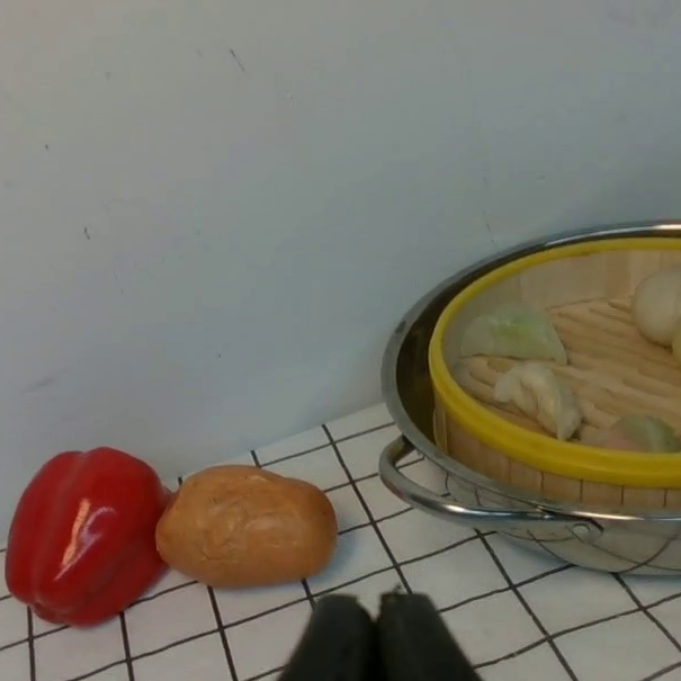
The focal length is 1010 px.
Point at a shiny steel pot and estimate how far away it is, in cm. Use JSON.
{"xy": [639, 535], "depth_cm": 44.9}
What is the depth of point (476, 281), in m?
0.58
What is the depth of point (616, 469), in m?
0.45
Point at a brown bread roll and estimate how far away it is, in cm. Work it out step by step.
Position in the image: (247, 525)
Endpoints: (166, 507), (330, 555)
Span in the image = sqrt((330 - 166)**2 + (555 - 507)**2) = 171 px
Real span ~ 8.8 cm
Distance = focal length * real span / span in the image = 1010 * 8.8 / 171 = 52.0 cm
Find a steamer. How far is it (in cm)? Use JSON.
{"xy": [639, 370], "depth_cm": 56.4}
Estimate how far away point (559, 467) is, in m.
0.46
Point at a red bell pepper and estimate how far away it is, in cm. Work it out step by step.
Position in the image: (82, 535)
Endpoints: (82, 626), (92, 450)
Span in the image = sqrt((92 - 82)**2 + (626 - 450)**2) = 176 px
Real span ~ 9.1 cm
Distance = focal length * real span / span in the image = 1010 * 9.1 / 176 = 52.2 cm
